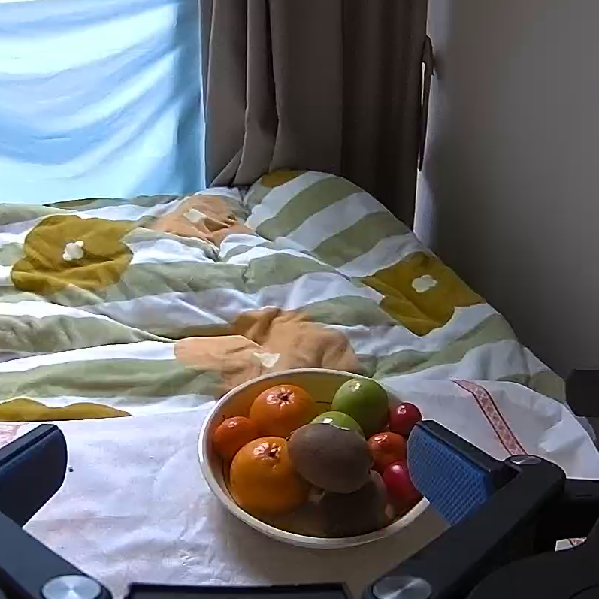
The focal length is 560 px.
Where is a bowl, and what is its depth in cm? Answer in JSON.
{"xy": [322, 382], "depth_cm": 52.5}
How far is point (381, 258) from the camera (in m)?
1.164
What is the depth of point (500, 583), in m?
0.059
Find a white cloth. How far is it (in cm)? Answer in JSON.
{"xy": [134, 511], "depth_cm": 42.2}
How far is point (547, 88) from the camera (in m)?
0.990
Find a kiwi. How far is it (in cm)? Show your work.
Position in the image: (331, 457)
Opposite edges: (329, 424), (329, 491)
Apparent size = 491 - 424 = 67 px
Real size ≈ 4.8 cm
Depth = focal length * real size / apparent size = 560 * 4.8 / 67 = 40.1 cm
